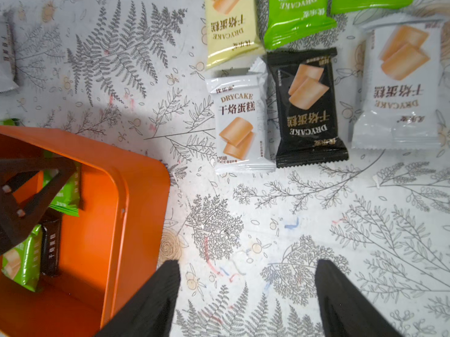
**What is the distance that the fingertips are from the box at (93, 225)? In m, please. Format: JSON**
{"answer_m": 0.229}

**Euclidean distance, fingertips → the black packet at (51, 243)? In m, please. Format: JSON**
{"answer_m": 0.272}

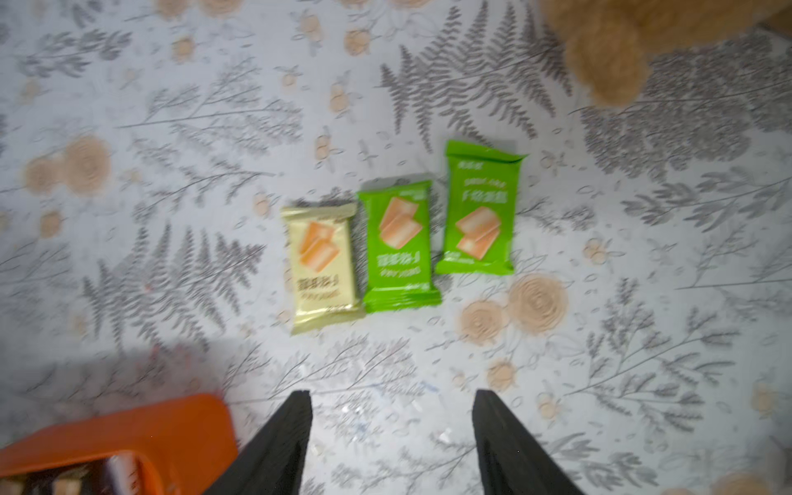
**What is the distance that the fingertips are from the pale yellow packet at (322, 266)? In m, please. Format: JSON**
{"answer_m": 0.118}

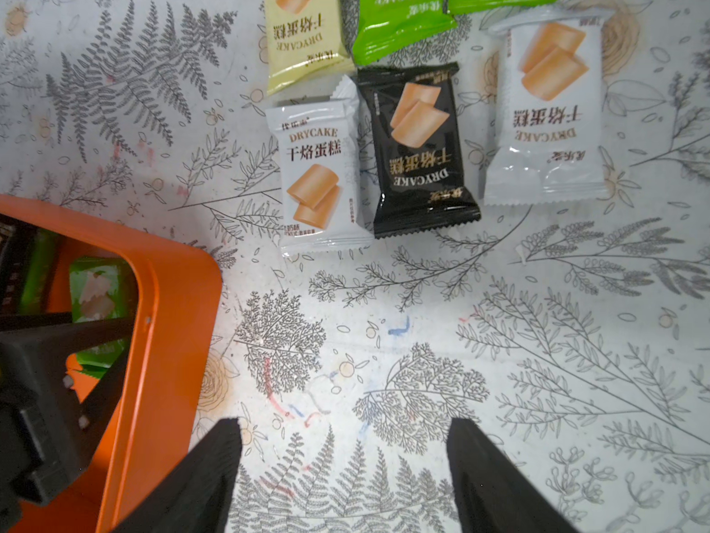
**What is the distance that the fingertips are from the box at (177, 281)? In m, please. Format: JSON**
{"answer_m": 0.118}

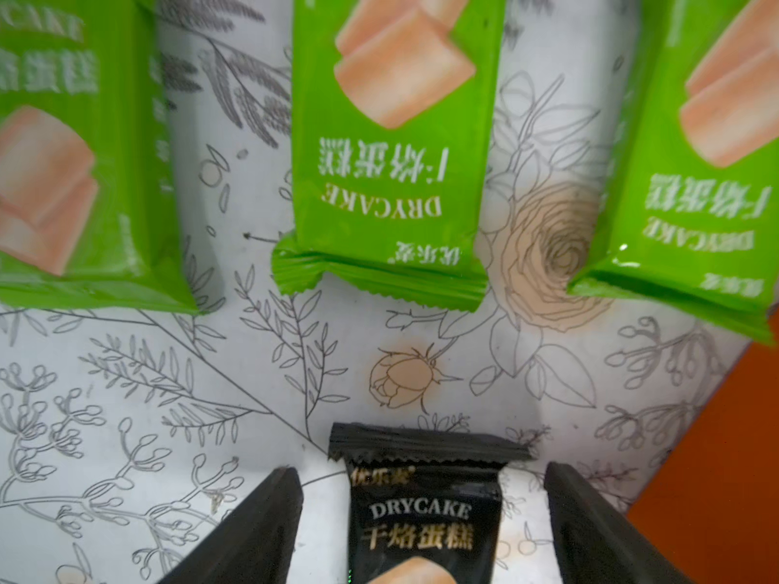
**What is the distance that the fingertips are from the black packet at (424, 521)? In m, please. Format: JSON**
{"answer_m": 0.012}

